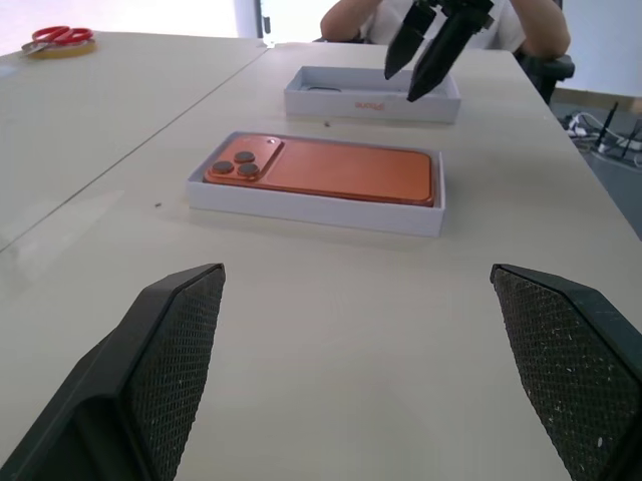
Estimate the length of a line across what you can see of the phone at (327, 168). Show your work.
True size ~ 15.7 cm
Opposite edges: (216, 156), (431, 180)
Apparent size = sqrt((431 - 216)**2 + (180 - 156)**2) = 216 px
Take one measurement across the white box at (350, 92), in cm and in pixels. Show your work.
True size ~ 18.5 cm
Opposite edges: (285, 89), (459, 98)
Apparent size = sqrt((459 - 285)**2 + (98 - 89)**2) = 174 px
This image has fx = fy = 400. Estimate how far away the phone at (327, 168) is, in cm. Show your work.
Depth = focal length * true size / apparent size = 400 * 15.7 / 216 = 29.1 cm
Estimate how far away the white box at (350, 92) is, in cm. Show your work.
Depth = focal length * true size / apparent size = 400 * 18.5 / 174 = 42.5 cm
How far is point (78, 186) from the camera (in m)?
0.30
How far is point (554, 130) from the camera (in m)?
0.39
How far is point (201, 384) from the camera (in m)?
0.08
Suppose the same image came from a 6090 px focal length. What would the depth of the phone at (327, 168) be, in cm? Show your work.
Depth = focal length * true size / apparent size = 6090 * 15.7 / 216 = 442.7 cm
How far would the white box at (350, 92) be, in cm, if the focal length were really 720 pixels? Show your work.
Depth = focal length * true size / apparent size = 720 * 18.5 / 174 = 76.6 cm
